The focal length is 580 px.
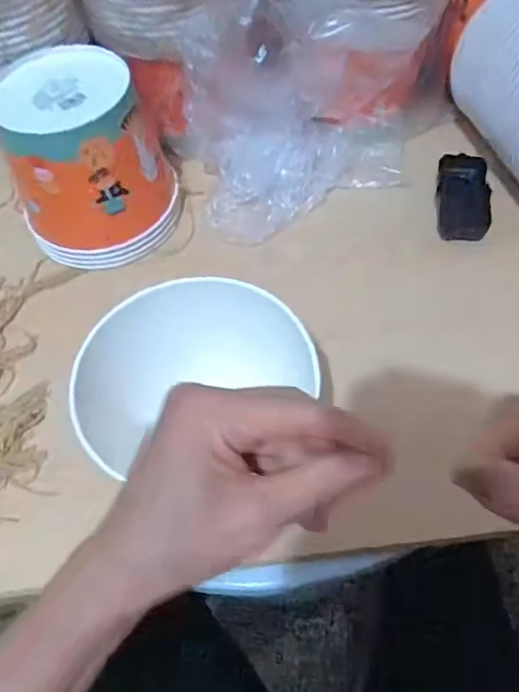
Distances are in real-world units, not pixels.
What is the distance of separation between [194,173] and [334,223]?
190 mm

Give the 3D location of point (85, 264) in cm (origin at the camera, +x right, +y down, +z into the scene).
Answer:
(-18.6, -8.6, 61.7)

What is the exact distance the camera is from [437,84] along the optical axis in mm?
675

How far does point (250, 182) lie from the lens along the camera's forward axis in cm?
61.9

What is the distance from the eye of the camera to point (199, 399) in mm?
256

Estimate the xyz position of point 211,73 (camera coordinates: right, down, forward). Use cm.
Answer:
(-4.7, -26.6, 56.0)

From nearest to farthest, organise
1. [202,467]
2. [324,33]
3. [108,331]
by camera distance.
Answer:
[202,467], [108,331], [324,33]

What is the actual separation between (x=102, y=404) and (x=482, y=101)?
52.0 centimetres

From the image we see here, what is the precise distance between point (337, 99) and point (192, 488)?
512 millimetres

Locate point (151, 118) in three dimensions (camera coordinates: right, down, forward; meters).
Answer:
(-0.120, -0.253, 0.638)

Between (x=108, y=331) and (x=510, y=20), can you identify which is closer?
(x=108, y=331)

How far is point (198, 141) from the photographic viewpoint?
0.62 meters

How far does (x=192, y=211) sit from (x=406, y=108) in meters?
0.28

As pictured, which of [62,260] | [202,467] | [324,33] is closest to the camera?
[202,467]

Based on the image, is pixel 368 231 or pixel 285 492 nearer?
pixel 285 492

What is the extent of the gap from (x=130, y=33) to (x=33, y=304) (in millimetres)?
289

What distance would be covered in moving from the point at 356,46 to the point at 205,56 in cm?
15.1

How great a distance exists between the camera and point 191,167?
709mm

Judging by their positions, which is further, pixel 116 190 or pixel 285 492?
pixel 116 190

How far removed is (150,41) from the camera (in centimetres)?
57.3

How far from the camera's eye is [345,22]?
1.787 ft

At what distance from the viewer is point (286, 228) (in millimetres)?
626

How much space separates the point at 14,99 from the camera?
53.7 centimetres
